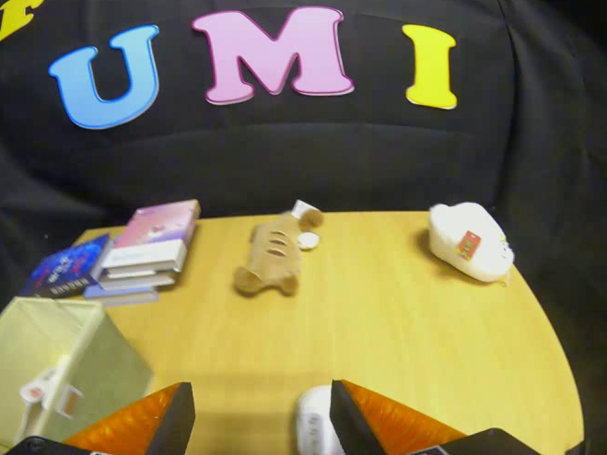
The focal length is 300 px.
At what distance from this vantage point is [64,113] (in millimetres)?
576

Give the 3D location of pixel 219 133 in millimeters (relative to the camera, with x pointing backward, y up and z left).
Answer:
(-688, 271, 194)

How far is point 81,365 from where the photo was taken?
21.8 cm

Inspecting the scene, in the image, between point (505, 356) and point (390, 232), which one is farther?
point (390, 232)

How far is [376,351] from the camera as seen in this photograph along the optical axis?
0.39m

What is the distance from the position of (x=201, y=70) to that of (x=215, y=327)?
636mm

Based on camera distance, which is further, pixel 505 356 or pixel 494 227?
pixel 494 227

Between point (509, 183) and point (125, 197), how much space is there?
1175 mm

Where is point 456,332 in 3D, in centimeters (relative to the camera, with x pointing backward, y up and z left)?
(-40.1, -17.5, -24.5)

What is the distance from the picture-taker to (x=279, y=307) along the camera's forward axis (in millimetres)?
477

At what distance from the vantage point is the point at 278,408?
0.31 m

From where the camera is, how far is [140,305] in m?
0.49

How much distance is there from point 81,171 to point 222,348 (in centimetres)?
72.7

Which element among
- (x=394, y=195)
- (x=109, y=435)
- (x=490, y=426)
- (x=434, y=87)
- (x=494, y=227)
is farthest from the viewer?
(x=394, y=195)

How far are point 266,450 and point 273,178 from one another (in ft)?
2.22

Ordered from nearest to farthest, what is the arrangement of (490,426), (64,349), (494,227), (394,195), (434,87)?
(490,426) → (64,349) → (494,227) → (434,87) → (394,195)

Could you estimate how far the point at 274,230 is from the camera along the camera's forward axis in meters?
0.59

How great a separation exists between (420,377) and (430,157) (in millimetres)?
650

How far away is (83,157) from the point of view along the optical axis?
2.206 ft

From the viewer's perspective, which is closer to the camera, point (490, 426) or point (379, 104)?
point (490, 426)

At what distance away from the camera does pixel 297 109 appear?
67.3 cm

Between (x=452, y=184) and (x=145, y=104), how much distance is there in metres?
0.87

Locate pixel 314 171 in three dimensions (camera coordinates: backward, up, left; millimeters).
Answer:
(-768, 165, -31)
